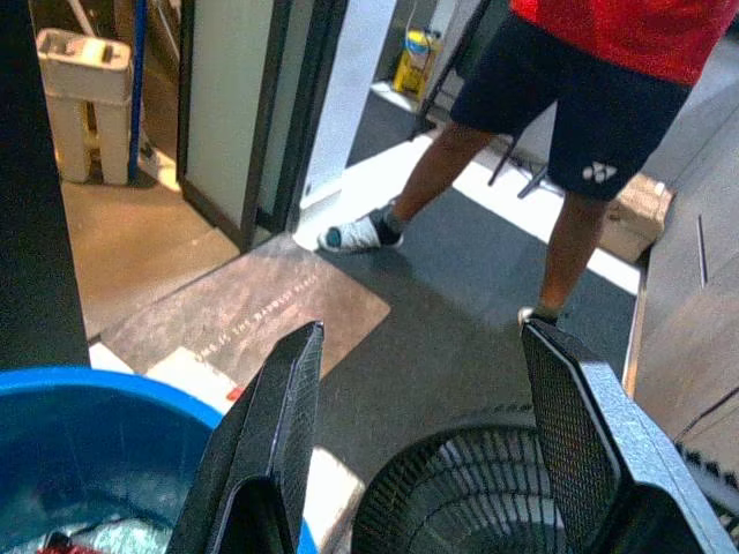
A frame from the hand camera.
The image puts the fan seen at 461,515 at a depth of 34.3 centimetres.
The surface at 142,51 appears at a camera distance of 113.4 centimetres.
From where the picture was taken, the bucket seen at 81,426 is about 31.8 centimetres away.
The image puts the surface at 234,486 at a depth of 6.6 centimetres.
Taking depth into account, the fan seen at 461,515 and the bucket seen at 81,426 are 27.7 centimetres apart.
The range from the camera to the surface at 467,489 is 33.7 centimetres.
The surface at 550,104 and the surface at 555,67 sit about 9.7 centimetres from each other.
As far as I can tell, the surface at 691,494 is 6.4 centimetres from the camera.
